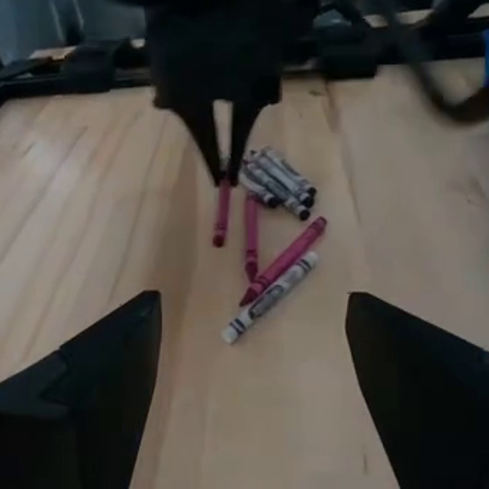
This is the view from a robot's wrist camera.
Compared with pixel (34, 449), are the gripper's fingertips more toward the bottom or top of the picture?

The gripper's fingertips are nearer the top of the picture than pixel (34, 449).

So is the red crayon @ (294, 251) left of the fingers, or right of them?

Right, as far as I can tell.

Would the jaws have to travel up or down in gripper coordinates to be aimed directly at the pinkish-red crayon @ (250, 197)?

You'd move down.

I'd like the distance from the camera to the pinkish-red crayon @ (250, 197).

35.1 centimeters from the camera.

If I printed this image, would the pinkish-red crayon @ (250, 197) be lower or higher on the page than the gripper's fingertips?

The pinkish-red crayon @ (250, 197) is higher in the image.

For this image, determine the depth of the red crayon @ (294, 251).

It's 29.9 centimeters away.

